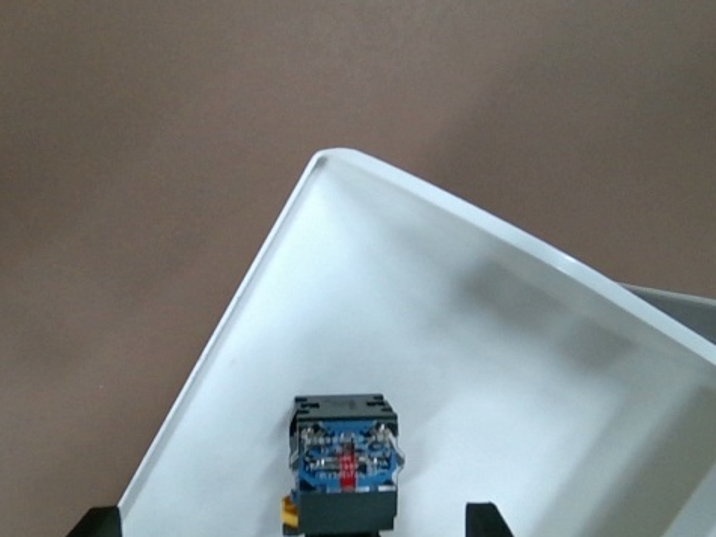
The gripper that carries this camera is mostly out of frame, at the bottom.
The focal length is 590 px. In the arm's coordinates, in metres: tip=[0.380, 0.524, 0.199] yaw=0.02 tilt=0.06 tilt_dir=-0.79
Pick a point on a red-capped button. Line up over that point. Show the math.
Red-capped button: at (345, 504)
Where the gripper would land: (294, 484)
Offset right in the image ≈ 0.016 m
Offset up in the image ≈ -0.006 m
Image right, in the arm's axes = (cos(yaw), sin(yaw)) = (cos(0.02), sin(0.02)) = (1.000, 0.020)
Image up, in the arm's axes = (-sin(yaw), cos(yaw)) = (-0.020, 1.000)
Move = offset right × image right + offset up × image up = 0.016 × (1.000, 0.020) + (-0.006) × (-0.020, 1.000) = (0.016, -0.006) m
Goal = tip + move = (0.380, 0.524) + (0.016, -0.006) = (0.396, 0.518) m
Distance to move = √(0.016² + (-0.006)²) = 0.017 m
Lined up to begin with (within 0.02 m)? 0.017 < 0.02, so yes
